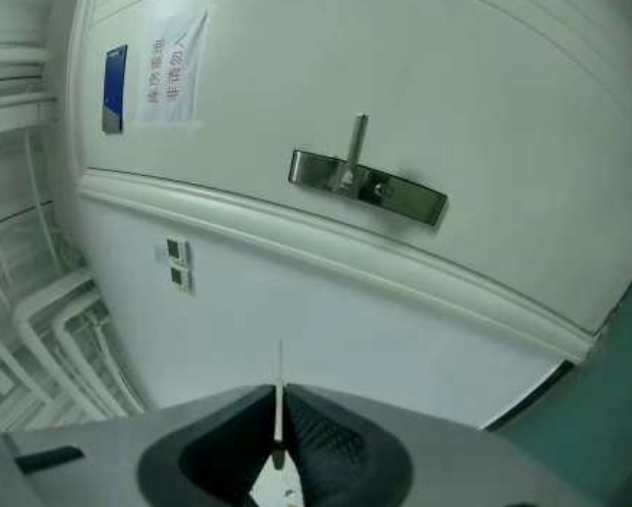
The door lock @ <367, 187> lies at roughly 44.4 cm from the camera.
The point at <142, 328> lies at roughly 90.7 cm from the camera.
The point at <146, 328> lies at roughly 89.1 cm from the camera.
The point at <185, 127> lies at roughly 46.3 cm from the camera.
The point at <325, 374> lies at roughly 70.0 cm from the camera.
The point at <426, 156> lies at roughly 40.5 cm from the camera.
